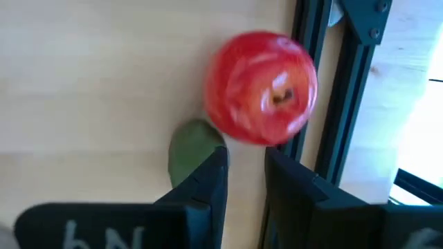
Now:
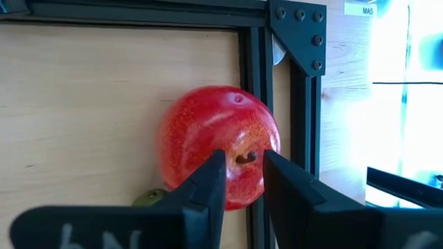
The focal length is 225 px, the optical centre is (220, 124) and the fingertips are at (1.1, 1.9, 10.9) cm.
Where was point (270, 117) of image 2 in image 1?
[314, 70]
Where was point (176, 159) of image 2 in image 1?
[220, 93]
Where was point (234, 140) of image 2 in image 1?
[275, 79]
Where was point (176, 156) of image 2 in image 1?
[220, 90]
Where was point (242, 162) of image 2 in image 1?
[279, 100]
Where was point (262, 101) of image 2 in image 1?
[309, 54]
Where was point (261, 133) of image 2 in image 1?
[302, 77]
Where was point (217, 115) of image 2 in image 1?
[262, 56]
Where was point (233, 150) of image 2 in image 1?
[272, 88]
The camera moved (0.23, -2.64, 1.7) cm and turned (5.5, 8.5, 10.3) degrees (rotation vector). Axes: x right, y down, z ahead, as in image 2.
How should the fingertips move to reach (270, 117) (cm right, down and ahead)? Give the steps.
In image 1: (314, 70)
Lens distortion: small
Corrected for the turn = (314, 70) rotated by (-5.5, -8.5, -10.3) degrees = (267, 82)
Disparity in y = 82 - 117 = -35 px
Pixels from centre = 82 - 124 = -42 px
Depth = (focal length * move down - pixels from centre * move ahead) / disparity = (225 * (-2.64) - (-42) * 1.7) / (-35) = (-594 - (-71.4)) / (-35) = -522.6 / (-35) = 14.9 cm
Right of the camera = (x - centre x) * depth / focal length = (270 - 220) * 14.9 / 225 = 3.3 cm
Down from the camera = (y - centre y) * depth / focal length = (117 - 124) * 14.9 / 225 = -0.5 cm
Offset = (right, down, depth) - fingertips = (3.3, -0.5, 14.9) - (1.1, 1.9, 10.9) = (2.2, -2.4, 4.0) cm
If I closed now, would that point be between the fingertips? no
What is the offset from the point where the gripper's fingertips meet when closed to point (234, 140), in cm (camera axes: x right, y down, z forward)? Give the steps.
In image 1: (275, 79)
Lens distortion: small
Corrected for the turn = (275, 79) rotated by (-5.5, -8.5, -10.3) degrees = (234, 96)
Disparity in y = 96 - 140 = -44 px
Pixels from centre = 96 - 124 = -28 px
Depth = (focal length * move down - pixels from centre * move ahead) / disparity = (225 * (-2.64) - (-28) * 1.7) / (-44) = (-594 - (-47.6)) / (-44) = -546.4 / (-44) = 12.4 cm
Right of the camera = (x - centre x) * depth / focal length = (234 - 220) * 12.4 / 225 = 0.8 cm
Down from the camera = (y - centre y) * depth / focal length = (140 - 124) * 12.4 / 225 = 0.9 cm
Offset = (right, down, depth) - fingertips = (0.8, 0.9, 12.4) - (1.1, 1.9, 10.9) = (-0.3, -1.0, 1.5) cm
If I closed now, would that point be between the fingertips? no
